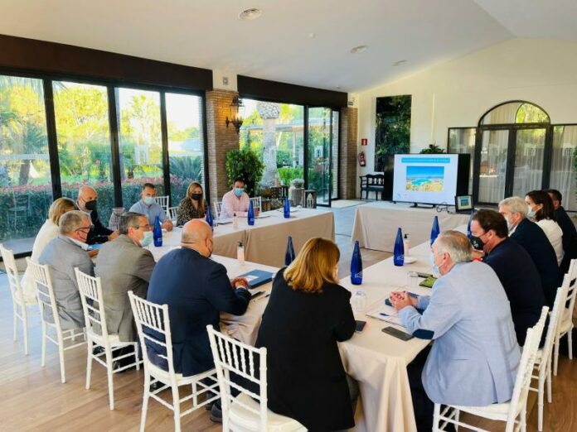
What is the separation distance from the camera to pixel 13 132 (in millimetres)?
6059

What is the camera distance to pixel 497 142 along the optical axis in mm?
10844

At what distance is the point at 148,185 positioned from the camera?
506cm

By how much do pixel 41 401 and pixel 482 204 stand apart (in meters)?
10.9

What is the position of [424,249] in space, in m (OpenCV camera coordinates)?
(1.22, 0.30, 3.80)

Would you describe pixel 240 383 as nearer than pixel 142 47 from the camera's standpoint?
Yes

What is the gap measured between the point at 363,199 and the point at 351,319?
36.8ft

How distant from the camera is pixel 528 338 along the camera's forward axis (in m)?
1.87

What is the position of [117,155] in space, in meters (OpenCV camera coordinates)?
(-2.89, -1.03, 7.16)

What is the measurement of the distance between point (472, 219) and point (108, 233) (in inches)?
143

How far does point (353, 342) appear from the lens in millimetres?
2072

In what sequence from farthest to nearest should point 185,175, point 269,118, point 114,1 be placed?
point 269,118
point 185,175
point 114,1

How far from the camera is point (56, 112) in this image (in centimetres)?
640

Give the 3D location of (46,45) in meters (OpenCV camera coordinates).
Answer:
(-3.36, -2.38, 5.91)

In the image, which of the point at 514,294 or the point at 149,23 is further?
the point at 149,23

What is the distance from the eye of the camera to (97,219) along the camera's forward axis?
468cm

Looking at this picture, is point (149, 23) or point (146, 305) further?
point (149, 23)

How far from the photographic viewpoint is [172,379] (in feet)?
7.74

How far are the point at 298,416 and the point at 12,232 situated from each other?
605cm

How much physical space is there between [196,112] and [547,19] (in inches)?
258

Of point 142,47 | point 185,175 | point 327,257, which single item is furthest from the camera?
point 185,175

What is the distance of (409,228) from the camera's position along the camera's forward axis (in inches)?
256

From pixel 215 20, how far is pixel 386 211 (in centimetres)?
384
